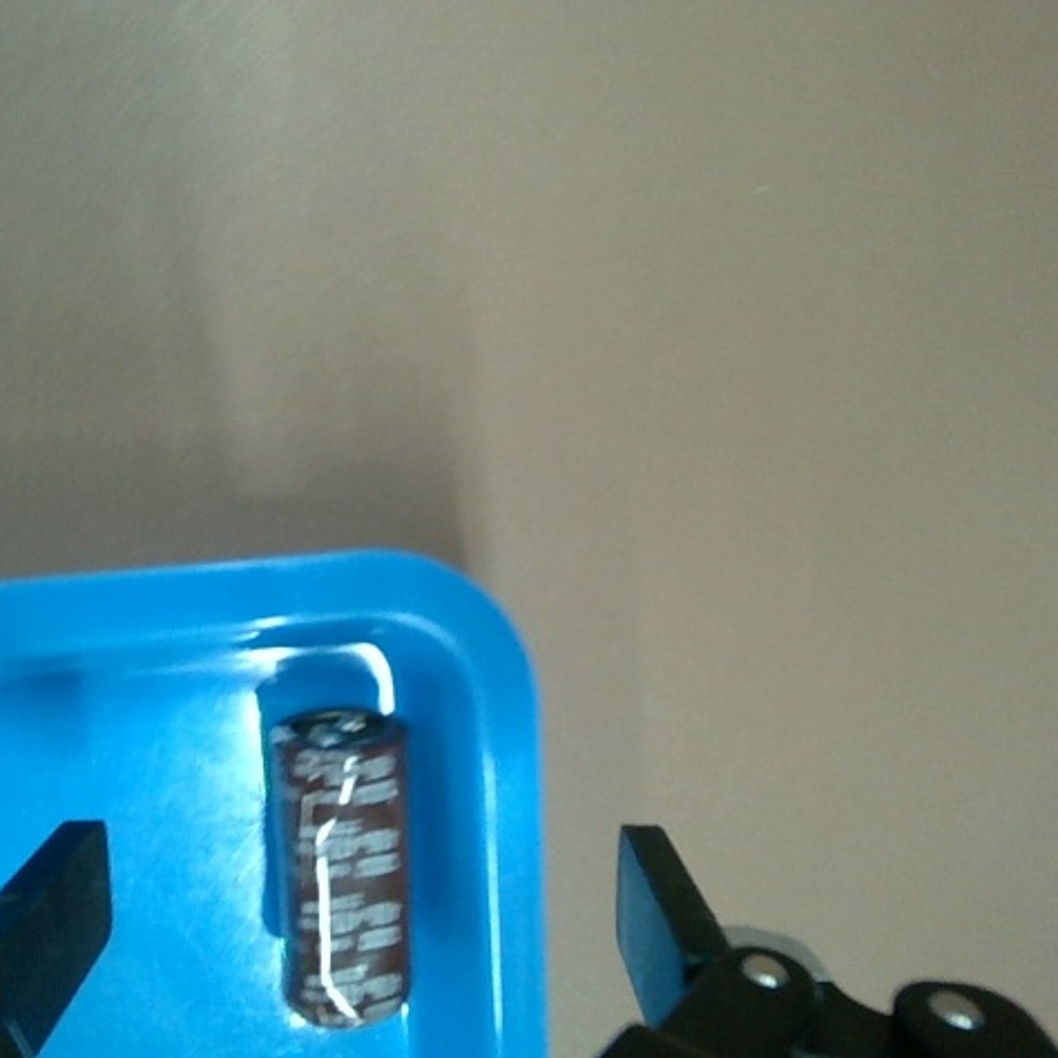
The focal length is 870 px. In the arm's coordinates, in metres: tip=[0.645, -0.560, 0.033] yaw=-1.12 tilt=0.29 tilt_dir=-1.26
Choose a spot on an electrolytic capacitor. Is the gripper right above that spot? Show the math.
Electrolytic capacitor: pixel (347, 862)
Spot straight below the gripper: (352, 850)
Gap right in the image ≈ -0.001 m
Gap up in the image ≈ -0.003 m
Image right, in the arm's axes = (cos(yaw), sin(yaw)) = (cos(-1.12), sin(-1.12)) = (0.436, -0.900)
Image up, in the arm's axes = (-sin(yaw), cos(yaw)) = (0.900, 0.436)
Move = gap right · image right + gap up · image up = -0.001 · (0.436, -0.900) + (-0.003) · (0.900, 0.436) = (-0.003, 0.000) m
Goal = tip + move = (0.645, -0.560) + (-0.003, 0.000) = (0.642, -0.560) m
Length of the move = √((-0.003)² + 0.000²) = 0.003 m
Lined up (within 0.02 m)? 0.003 < 0.02, so yes
